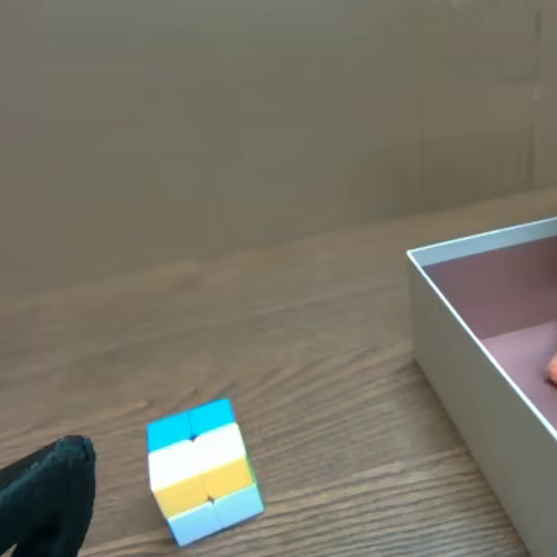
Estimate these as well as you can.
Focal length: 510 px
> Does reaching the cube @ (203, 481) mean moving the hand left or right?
left
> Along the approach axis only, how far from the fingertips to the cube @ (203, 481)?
about 0.117 meters
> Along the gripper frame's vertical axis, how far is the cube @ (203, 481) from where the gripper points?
0.134 meters down
